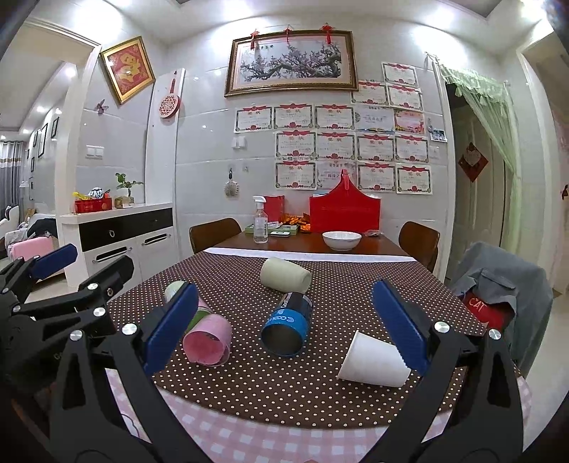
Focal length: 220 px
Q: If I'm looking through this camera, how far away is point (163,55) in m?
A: Around 1.49 m.
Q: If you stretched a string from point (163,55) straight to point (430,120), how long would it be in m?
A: Around 2.49 m.
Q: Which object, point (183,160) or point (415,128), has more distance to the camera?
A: Point (183,160).
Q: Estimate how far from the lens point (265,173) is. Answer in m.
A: Around 1.49 m.
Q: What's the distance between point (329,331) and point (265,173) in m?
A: Around 1.26 m.
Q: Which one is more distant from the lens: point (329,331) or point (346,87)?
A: Point (346,87).
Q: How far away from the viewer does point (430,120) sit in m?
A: Around 1.23 m.
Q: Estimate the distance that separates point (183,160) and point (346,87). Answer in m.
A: Around 1.35 m.
